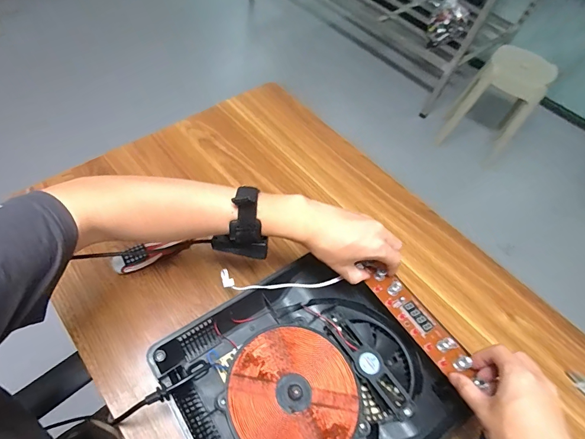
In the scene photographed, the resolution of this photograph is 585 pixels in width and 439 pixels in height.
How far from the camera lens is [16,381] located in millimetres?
473

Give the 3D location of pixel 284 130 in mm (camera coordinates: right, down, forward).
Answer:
(-20, -183, 734)

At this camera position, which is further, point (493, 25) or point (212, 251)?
point (493, 25)

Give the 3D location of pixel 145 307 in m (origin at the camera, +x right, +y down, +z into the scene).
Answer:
(-0.213, 0.127, 0.491)

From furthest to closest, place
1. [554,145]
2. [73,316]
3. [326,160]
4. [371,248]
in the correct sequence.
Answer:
1. [554,145]
2. [326,160]
3. [73,316]
4. [371,248]

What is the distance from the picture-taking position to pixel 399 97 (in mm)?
2125

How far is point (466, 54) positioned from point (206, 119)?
1647 millimetres

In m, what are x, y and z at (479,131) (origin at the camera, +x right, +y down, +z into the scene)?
(0.942, -0.448, 1.926)

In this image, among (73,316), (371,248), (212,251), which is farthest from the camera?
(212,251)

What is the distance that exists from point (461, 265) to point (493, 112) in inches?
59.26

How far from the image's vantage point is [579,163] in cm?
231.6

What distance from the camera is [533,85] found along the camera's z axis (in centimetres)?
163.2

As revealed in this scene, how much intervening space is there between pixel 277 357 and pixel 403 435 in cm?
17.7

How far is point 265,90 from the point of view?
2.594ft

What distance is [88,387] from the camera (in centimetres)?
59.0

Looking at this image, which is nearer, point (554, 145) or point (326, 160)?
point (326, 160)

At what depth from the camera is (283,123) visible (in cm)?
74.0

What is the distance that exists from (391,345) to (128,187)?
1.304ft

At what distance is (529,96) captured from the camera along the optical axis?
5.443ft

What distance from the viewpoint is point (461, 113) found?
1813 mm

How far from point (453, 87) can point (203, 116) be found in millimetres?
1631

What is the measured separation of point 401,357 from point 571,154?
96.14 inches

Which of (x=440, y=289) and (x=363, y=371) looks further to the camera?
(x=440, y=289)
